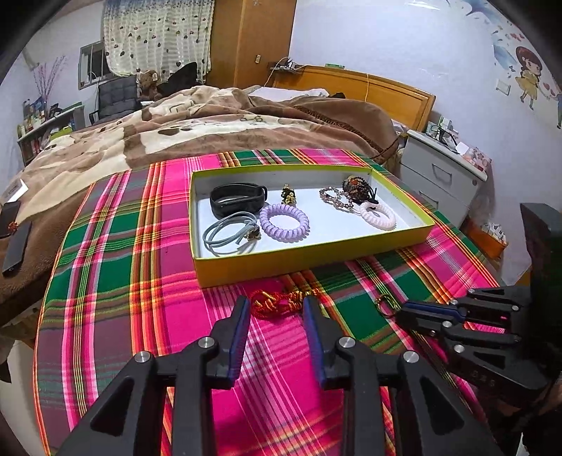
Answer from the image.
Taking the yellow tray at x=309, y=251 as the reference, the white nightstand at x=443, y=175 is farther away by 51 cm.
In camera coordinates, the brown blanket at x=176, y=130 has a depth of 62 cm.
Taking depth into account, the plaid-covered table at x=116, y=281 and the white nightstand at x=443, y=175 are 104 cm apart.
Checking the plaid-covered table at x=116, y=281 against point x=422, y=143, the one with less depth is the plaid-covered table at x=116, y=281.
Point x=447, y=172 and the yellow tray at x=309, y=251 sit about 89 cm from each other.
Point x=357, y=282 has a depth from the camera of 19 cm.
